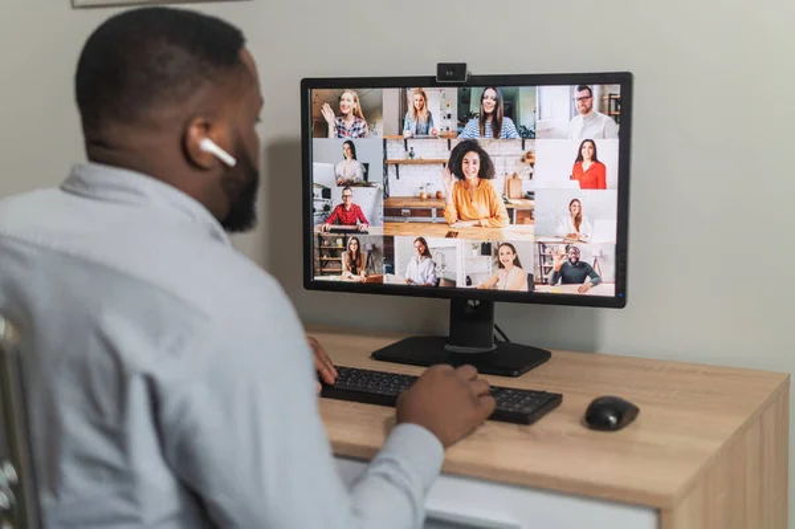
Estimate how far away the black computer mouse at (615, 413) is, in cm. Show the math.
Endpoints: (584, 413), (638, 413)
Physical span ≈ 7.3 cm
Apparent span = 638 - 584 = 54 px
Focal length ≈ 1010 px
Distance from the camera = focal length · physical span / apparent span = 1010 · 7.3 / 54 = 136.5 cm
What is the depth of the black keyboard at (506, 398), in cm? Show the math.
Endpoints: (324, 384), (550, 411)
Physical span ≈ 33.6 cm
Apparent span = √((550 - 324)² + (411 - 384)²) = 228 px
Distance from the camera = focal length · physical span / apparent span = 1010 · 33.6 / 228 = 148.8 cm
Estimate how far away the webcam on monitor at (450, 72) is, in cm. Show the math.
Endpoints: (436, 73), (468, 73)
Physical span ≈ 5.3 cm
Apparent span = 468 - 436 = 32 px
Distance from the camera = focal length · physical span / apparent span = 1010 · 5.3 / 32 = 167.3 cm
